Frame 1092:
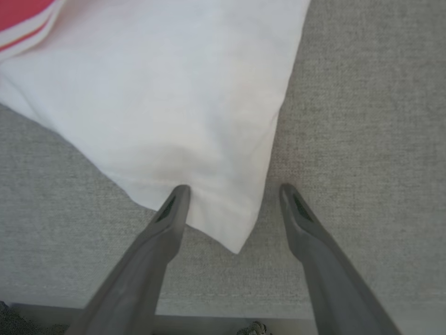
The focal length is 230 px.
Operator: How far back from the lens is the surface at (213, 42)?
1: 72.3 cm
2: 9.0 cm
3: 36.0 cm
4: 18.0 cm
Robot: 2: 9.0 cm
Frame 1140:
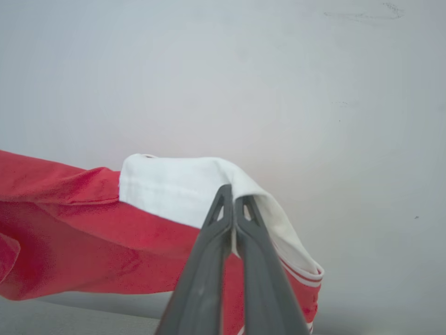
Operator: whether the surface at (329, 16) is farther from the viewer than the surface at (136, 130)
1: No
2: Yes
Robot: 1: No
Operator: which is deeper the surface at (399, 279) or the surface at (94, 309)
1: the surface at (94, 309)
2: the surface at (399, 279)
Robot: 1: the surface at (94, 309)
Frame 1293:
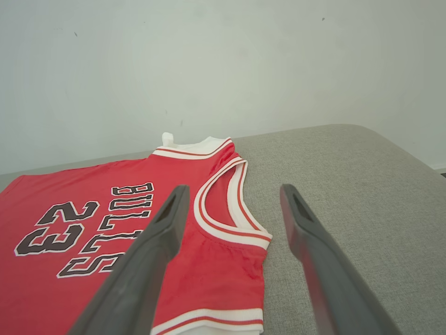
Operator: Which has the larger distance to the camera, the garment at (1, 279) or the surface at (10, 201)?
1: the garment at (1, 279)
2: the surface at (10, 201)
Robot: 2: the surface at (10, 201)
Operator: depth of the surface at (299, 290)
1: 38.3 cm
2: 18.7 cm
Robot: 2: 18.7 cm
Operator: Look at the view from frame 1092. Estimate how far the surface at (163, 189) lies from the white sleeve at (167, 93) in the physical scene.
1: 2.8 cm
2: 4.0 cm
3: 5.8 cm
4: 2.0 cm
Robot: 2: 4.0 cm
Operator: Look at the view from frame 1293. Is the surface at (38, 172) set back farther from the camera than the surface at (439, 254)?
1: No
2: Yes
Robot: 2: Yes
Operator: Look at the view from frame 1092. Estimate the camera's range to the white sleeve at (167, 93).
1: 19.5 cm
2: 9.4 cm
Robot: 2: 9.4 cm
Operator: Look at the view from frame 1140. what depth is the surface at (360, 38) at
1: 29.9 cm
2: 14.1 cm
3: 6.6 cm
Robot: 1: 29.9 cm
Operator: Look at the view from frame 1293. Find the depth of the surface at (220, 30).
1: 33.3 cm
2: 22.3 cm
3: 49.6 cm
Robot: 3: 49.6 cm
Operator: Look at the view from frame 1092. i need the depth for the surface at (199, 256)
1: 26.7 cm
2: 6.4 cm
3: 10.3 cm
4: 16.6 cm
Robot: 3: 10.3 cm
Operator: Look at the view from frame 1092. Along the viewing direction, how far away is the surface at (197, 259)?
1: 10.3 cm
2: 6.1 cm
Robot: 1: 10.3 cm
